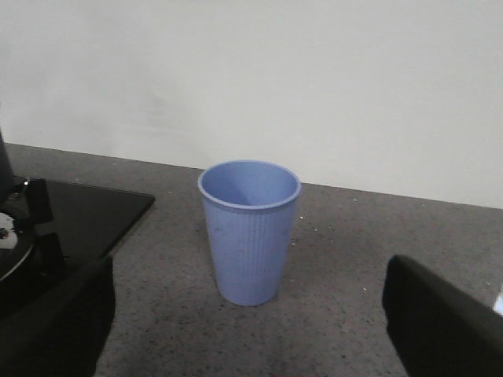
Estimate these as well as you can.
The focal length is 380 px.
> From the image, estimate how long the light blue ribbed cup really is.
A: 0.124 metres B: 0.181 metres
A
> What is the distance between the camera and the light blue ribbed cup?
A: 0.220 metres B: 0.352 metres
B
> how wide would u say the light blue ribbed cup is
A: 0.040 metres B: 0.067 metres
B
